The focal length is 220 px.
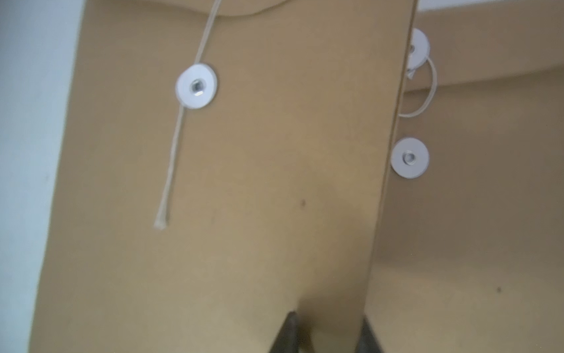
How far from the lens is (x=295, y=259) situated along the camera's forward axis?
0.11 metres

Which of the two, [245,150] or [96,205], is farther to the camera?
[96,205]

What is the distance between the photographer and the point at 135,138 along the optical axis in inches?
5.99

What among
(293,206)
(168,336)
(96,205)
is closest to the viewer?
(293,206)

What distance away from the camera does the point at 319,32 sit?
0.10 meters

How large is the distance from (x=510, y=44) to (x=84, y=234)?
30.9cm

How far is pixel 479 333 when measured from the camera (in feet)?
0.43

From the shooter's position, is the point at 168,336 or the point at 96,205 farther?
the point at 96,205

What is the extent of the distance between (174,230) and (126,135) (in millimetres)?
67

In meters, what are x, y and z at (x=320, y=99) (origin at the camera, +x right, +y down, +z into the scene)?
(0.018, -0.032, 0.101)

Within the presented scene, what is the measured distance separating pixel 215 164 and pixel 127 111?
75 mm

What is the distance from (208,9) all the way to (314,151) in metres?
0.09

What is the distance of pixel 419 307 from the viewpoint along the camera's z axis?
0.14 m

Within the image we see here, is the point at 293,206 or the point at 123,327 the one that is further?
the point at 123,327

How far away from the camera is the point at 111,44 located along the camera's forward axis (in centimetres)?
16.9

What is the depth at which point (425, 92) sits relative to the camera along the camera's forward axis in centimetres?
15.0

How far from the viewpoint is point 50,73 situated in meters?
0.20

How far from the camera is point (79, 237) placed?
0.16 m

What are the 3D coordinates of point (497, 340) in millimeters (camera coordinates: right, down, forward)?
(147, 104, 127)

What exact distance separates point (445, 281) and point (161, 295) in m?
0.18

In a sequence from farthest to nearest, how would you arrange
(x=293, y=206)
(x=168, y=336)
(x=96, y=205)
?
(x=96, y=205), (x=168, y=336), (x=293, y=206)

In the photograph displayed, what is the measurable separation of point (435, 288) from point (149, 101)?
22.0cm

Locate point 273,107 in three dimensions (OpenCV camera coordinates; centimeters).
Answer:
(-0.3, -3.1, 11.3)
